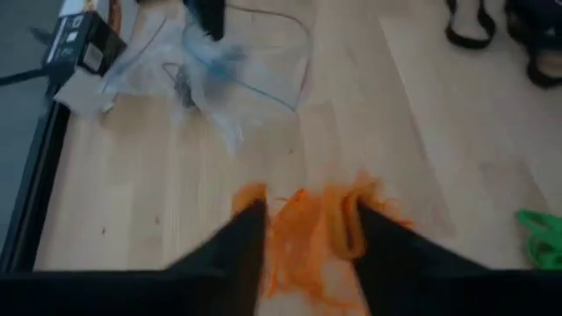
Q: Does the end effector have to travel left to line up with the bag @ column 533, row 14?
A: No.
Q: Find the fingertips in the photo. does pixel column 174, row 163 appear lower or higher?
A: Higher.
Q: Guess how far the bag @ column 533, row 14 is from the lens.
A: About 307 mm.
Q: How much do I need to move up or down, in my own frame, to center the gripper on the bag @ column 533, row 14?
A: Up: 100 mm.
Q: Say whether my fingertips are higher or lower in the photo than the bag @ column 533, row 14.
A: Lower.
